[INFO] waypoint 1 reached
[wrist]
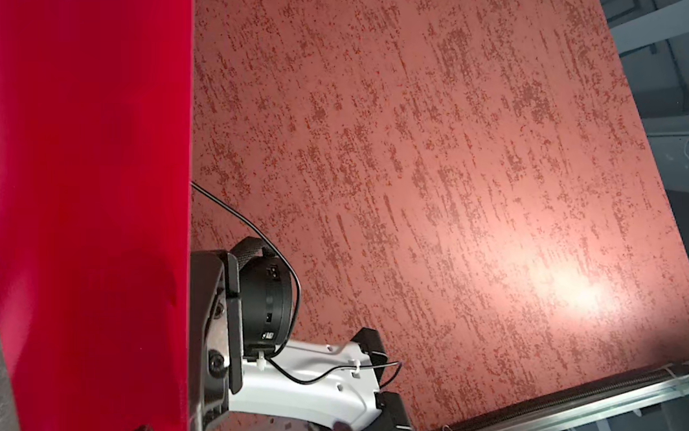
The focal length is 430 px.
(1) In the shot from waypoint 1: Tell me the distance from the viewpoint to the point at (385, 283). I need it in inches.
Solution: The camera depth at the point at (385, 283) is 32.7 inches.
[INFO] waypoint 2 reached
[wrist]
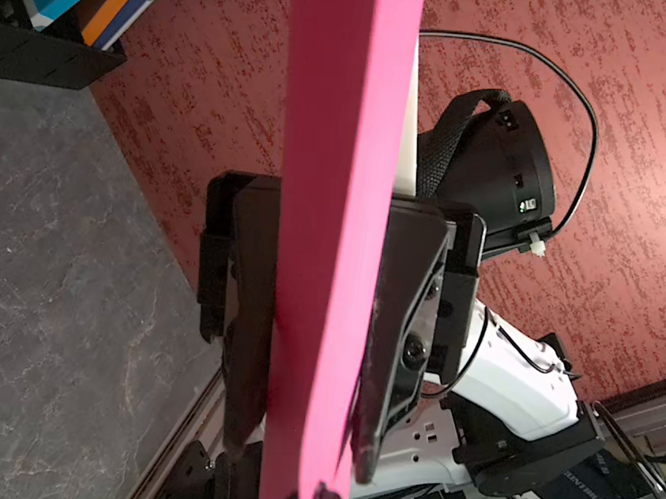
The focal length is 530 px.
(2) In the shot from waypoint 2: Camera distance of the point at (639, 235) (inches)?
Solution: The distance from the camera to the point at (639, 235) is 29.4 inches.
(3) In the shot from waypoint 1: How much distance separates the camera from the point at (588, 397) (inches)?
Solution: The point at (588, 397) appears at a camera distance of 33.8 inches.
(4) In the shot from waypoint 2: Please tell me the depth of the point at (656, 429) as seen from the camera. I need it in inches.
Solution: From where the picture was taken, the point at (656, 429) is about 31.4 inches away.
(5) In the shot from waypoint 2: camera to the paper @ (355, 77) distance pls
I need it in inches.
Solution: The distance between the lens and the paper @ (355, 77) is 2.7 inches.
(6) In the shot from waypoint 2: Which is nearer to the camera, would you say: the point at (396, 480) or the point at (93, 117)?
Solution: The nearer to the camera, of the point at (396, 480) and the point at (93, 117), is the point at (396, 480).
